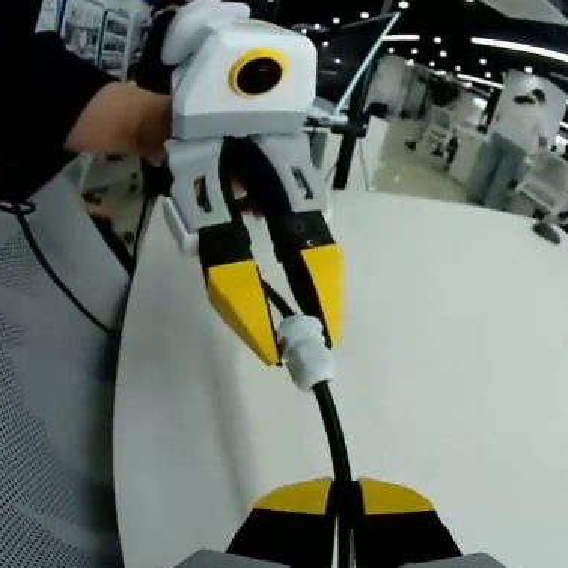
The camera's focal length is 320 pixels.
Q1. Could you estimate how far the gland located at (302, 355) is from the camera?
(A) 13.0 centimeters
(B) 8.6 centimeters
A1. (A)

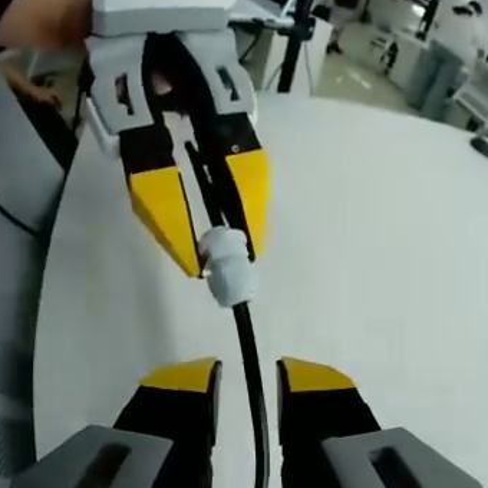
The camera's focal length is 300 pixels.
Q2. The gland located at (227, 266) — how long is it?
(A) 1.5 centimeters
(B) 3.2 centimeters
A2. (B)

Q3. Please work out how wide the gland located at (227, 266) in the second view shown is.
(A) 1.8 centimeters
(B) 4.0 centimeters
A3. (A)

